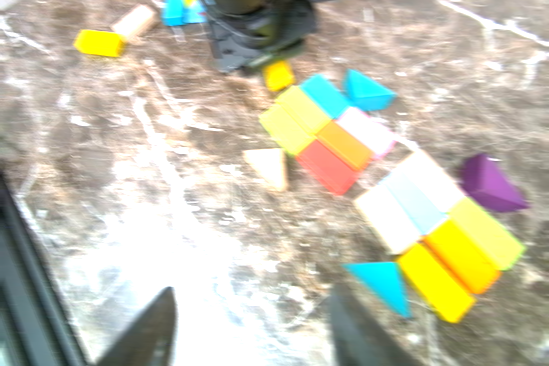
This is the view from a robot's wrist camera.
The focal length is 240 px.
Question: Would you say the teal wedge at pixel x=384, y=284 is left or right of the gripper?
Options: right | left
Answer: right

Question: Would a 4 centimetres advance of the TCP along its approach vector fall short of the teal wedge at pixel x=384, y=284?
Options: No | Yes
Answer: Yes

